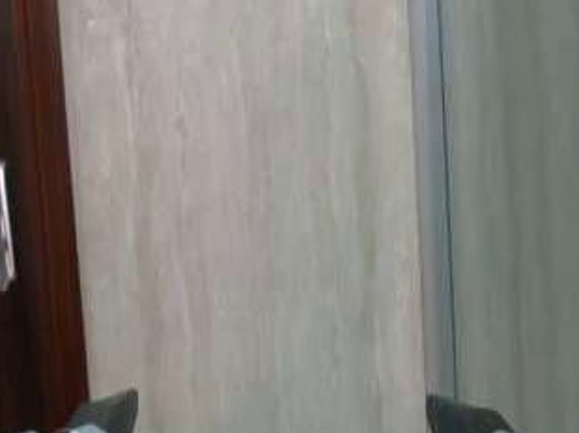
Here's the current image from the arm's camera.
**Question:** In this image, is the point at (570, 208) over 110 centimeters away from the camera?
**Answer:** no

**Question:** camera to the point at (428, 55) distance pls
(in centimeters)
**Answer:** 88.6 centimeters

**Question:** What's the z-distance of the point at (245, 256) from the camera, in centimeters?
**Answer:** 86.3 centimeters

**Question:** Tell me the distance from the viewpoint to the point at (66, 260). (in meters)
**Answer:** 0.780 meters

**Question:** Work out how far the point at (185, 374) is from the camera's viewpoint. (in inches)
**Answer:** 33.3 inches

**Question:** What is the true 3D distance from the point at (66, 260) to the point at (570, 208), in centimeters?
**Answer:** 60.4 centimeters

